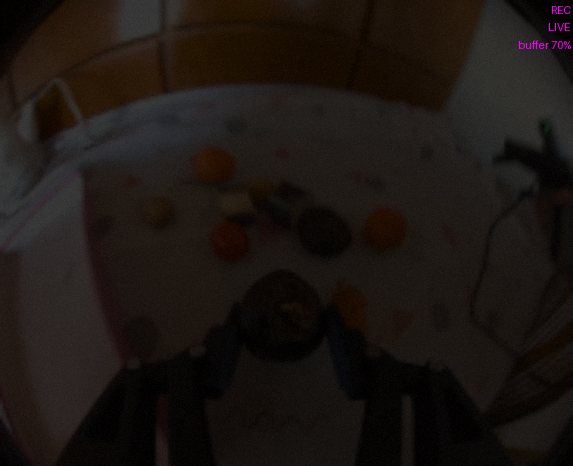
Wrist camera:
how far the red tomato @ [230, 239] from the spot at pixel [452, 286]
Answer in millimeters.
209 millimeters
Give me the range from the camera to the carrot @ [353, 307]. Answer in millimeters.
136 millimeters
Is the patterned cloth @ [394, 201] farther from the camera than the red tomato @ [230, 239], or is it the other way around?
The patterned cloth
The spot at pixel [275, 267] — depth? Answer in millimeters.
160 millimeters
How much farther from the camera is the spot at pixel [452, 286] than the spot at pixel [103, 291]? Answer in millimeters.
62 millimeters
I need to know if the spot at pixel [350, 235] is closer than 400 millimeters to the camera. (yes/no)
Yes
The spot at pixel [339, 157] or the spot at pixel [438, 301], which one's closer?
The spot at pixel [438, 301]
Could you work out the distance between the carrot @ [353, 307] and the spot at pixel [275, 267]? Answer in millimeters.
63 millimeters
